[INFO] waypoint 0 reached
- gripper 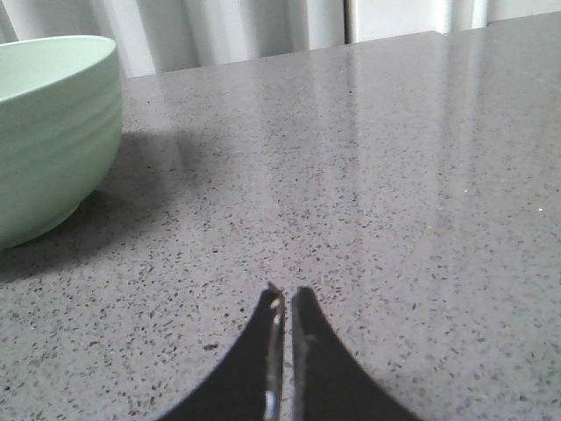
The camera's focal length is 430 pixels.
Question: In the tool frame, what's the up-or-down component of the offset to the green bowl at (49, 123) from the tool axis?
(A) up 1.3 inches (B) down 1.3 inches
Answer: A

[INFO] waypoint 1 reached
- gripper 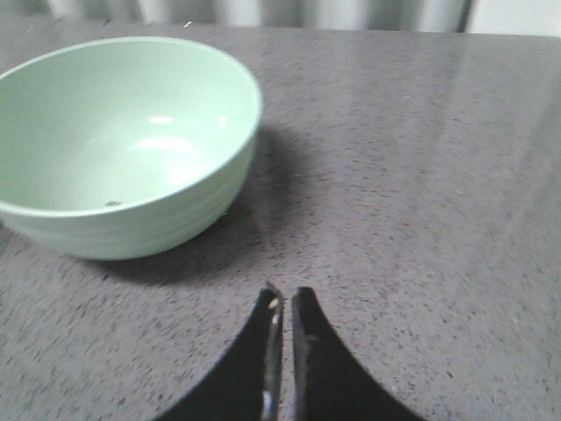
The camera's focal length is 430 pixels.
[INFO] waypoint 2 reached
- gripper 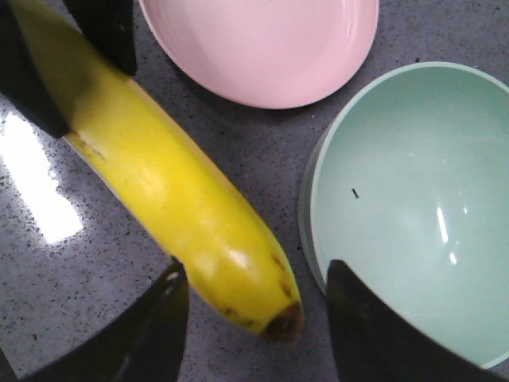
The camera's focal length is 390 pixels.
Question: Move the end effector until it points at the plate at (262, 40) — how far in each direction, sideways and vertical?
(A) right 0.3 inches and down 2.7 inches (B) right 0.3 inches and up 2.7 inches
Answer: B

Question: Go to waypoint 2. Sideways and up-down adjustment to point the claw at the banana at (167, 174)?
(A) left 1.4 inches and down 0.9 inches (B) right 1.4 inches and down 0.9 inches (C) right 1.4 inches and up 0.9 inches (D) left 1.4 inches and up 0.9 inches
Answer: D

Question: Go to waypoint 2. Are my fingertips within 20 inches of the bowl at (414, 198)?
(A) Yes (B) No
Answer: A

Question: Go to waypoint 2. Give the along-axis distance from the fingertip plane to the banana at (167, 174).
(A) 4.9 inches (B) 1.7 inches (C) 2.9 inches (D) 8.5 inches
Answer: B

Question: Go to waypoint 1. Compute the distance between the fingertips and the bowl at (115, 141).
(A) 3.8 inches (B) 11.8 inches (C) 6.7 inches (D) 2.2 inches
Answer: B

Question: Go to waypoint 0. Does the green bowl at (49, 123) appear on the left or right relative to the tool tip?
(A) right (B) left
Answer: B

